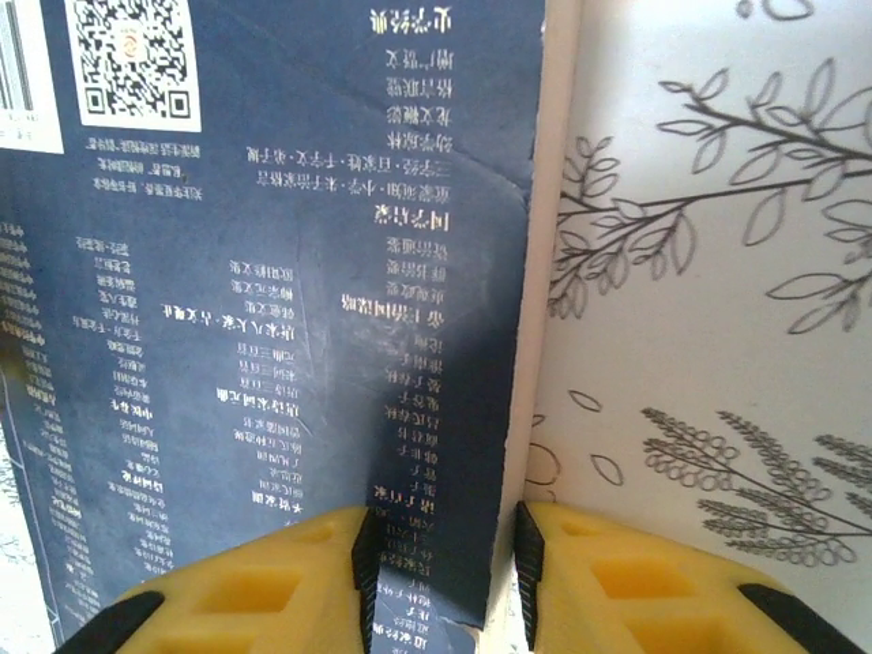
Could you work out the full three-part move from my fingertips to the QR code near (134, 61)? Tell me briefly.
Answer:
The move is 4.7cm left, 7.4cm up and 2.0cm forward.
